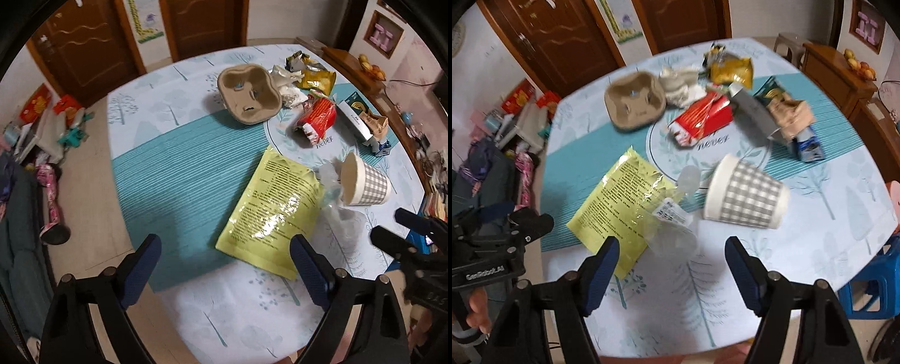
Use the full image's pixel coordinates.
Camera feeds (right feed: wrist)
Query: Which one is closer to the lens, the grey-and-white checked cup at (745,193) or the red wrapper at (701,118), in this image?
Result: The grey-and-white checked cup.
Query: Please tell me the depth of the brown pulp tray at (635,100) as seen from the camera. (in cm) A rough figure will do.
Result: 31 centimetres.
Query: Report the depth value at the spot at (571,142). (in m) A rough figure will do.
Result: 0.34 metres.
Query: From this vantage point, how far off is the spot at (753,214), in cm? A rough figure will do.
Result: 17 centimetres.
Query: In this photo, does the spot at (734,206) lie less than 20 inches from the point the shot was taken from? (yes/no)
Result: Yes.
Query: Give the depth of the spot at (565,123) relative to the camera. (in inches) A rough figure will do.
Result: 15 inches.
